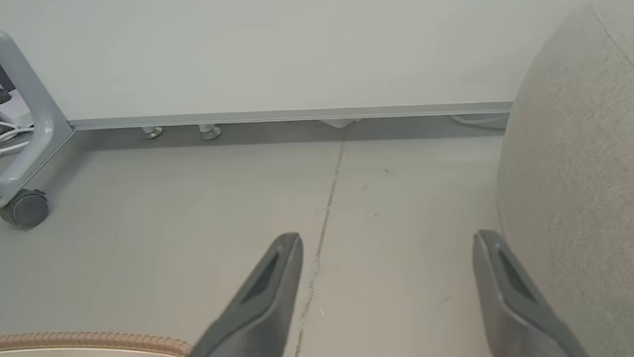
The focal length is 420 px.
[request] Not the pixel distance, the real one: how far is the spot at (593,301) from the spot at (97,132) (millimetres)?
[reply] 866 mm.
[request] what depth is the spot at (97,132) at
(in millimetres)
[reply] 849 mm.
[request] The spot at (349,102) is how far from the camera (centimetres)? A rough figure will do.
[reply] 67 cm.
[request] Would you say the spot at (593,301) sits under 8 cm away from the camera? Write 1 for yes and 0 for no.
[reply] 0
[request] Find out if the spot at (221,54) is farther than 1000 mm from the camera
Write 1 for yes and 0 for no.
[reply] 0
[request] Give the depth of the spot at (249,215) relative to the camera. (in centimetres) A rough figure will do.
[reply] 62 cm.
